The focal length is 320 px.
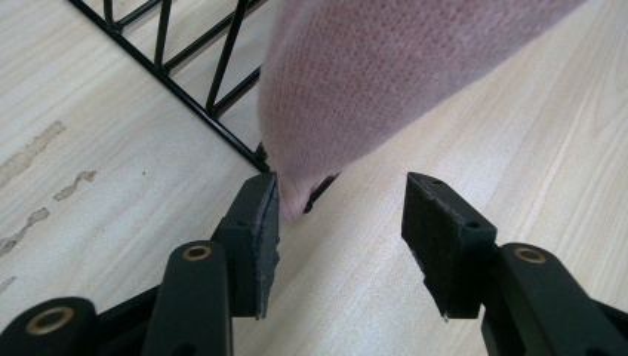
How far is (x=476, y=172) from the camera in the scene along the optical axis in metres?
0.18

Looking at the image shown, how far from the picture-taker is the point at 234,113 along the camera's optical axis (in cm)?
16.0

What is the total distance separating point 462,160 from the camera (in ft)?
0.58

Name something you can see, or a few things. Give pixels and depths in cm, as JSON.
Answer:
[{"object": "pink knit", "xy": [385, 73], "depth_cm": 6.5}]

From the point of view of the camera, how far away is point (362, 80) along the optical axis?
0.07 m

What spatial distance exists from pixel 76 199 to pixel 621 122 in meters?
0.31

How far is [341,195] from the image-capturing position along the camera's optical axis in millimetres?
159

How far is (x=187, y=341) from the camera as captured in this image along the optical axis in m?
0.05

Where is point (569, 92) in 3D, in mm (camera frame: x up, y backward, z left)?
(54, -203, -164)

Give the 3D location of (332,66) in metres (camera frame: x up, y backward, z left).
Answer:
(0.024, -0.070, -0.004)

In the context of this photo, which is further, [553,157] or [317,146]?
[553,157]

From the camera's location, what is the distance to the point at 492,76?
0.640ft

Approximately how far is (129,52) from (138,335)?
0.14 metres

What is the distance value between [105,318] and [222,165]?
0.323ft

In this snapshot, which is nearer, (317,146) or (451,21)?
(451,21)

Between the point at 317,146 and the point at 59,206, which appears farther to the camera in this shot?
the point at 59,206

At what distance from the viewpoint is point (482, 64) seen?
6.1cm

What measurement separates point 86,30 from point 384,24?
0.538 ft
